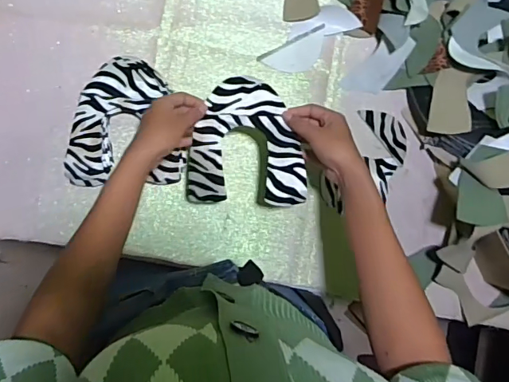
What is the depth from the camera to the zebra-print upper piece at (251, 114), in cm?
60.5
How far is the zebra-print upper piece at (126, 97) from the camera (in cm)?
64.8
